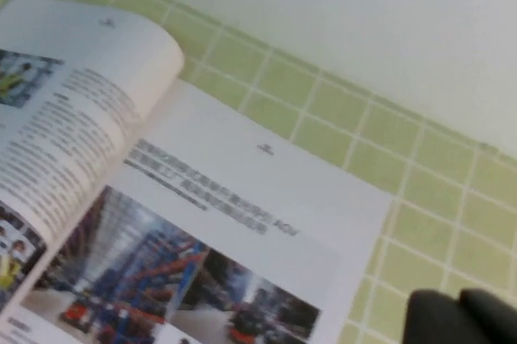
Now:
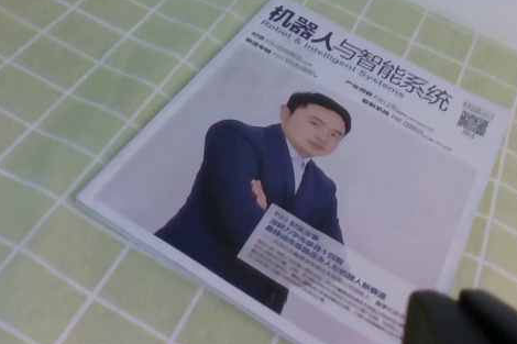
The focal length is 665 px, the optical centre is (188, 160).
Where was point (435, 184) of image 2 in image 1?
[310, 293]
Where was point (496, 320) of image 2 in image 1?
on the gripper
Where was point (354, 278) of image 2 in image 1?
out of view
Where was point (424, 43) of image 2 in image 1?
[320, 113]
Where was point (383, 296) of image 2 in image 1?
out of view
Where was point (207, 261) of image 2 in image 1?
out of view
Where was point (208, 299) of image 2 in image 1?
out of view
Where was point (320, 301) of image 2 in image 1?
out of view
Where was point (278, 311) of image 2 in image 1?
out of view
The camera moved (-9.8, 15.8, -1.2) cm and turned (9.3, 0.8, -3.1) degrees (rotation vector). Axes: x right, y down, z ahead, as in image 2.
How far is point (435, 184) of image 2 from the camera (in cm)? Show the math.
Match in image 1: (310, 293)
Lens distortion: small
With the camera's turn undone = (310, 293) rotated by (-9.3, -0.8, 3.1) degrees = (295, 416)
Parallax in y = 416 − 184 = 232 px
Pixels from centre = 416 − 160 = 256 px
Depth = (focal length × move down − pixels from centre × move ahead) / parallax = (665 × 15.8 − 256 × (-1.2)) / 232 = (10507 − (-307.2)) / 232 = 10814.2 / 232 = 46.6 cm
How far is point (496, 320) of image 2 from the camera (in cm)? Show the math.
Match in image 1: it moves with the camera, so can't triangulate
Estimated depth ≈ 10.2 cm
